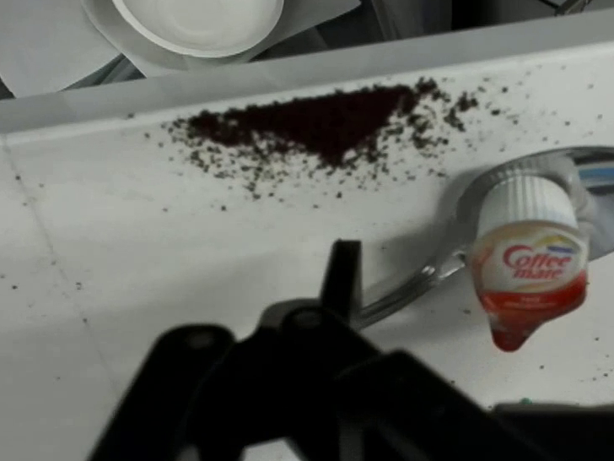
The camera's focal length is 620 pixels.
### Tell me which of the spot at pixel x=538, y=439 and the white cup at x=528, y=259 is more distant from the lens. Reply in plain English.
Looks like the white cup at x=528, y=259.

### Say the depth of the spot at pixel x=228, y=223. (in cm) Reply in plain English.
It's roughly 18.7 centimetres from the lens.

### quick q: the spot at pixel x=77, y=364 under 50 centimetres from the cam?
yes

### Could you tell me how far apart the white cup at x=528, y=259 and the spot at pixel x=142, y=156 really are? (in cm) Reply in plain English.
Estimated: 10.7 centimetres.

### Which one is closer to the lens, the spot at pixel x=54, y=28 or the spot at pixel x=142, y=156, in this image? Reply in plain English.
The spot at pixel x=142, y=156, I think.

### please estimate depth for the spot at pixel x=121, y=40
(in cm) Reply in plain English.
It's roughly 59.1 centimetres from the lens.

